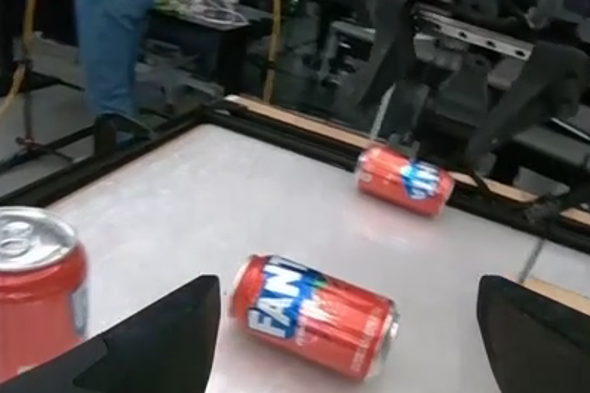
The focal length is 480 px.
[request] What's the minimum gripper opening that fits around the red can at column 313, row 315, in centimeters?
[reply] 6.3 centimeters.
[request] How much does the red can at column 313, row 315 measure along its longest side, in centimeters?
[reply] 12.6 centimeters.
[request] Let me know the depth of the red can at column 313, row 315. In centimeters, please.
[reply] 34.9 centimeters.
